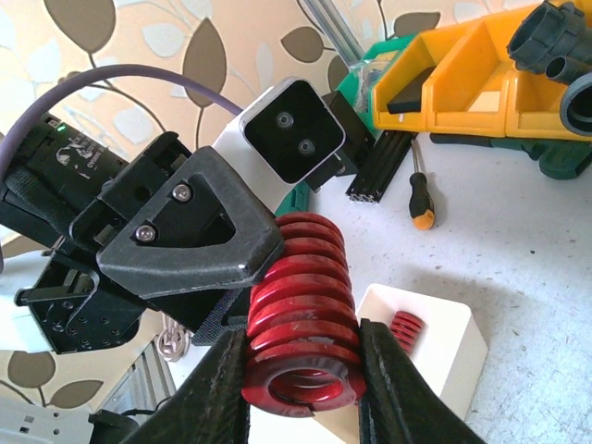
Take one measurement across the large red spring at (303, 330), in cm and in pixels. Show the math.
Actual size ≈ 5.7 cm
Opposite edges: (303, 213), (303, 415)
Size in pixels = 415 - 213 = 202 px
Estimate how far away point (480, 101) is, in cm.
52.7
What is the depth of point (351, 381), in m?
0.083
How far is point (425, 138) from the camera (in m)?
0.566
